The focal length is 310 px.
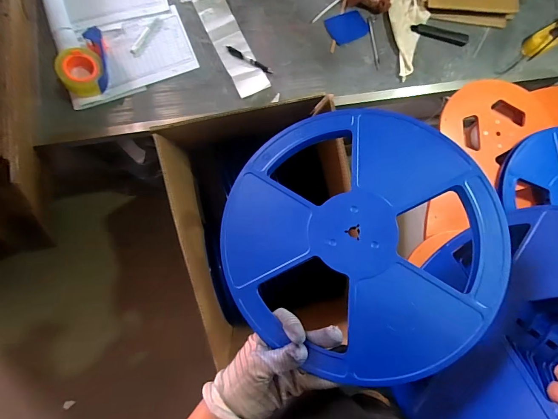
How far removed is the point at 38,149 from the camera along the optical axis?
92.9 centimetres

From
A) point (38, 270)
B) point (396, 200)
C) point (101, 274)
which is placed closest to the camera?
point (396, 200)

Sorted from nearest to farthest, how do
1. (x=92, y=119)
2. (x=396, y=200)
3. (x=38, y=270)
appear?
(x=396, y=200), (x=92, y=119), (x=38, y=270)

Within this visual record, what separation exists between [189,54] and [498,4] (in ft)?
2.755

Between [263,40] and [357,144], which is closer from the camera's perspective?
[357,144]

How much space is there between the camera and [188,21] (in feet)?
2.795

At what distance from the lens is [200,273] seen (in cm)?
67.7

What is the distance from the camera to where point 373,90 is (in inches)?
33.17

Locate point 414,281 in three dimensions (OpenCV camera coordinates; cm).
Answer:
(14.8, 7.9, 34.4)

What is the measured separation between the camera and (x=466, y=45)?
0.857 metres

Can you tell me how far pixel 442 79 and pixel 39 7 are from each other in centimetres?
110.5

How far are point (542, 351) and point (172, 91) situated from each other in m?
0.892

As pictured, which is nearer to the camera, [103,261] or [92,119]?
[92,119]

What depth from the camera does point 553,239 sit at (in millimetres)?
378

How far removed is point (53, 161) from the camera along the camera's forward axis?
0.991 m

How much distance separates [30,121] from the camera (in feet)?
2.478

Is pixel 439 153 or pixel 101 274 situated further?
pixel 101 274

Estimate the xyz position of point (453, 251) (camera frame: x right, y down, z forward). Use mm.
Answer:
(284, 67, 512)

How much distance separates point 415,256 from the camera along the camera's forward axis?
2.300ft

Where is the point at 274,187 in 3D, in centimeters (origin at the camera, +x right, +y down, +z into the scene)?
(-0.6, -2.9, 40.2)

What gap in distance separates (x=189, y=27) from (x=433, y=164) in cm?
77.4

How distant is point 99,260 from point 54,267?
0.141 m

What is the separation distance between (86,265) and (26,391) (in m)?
0.464
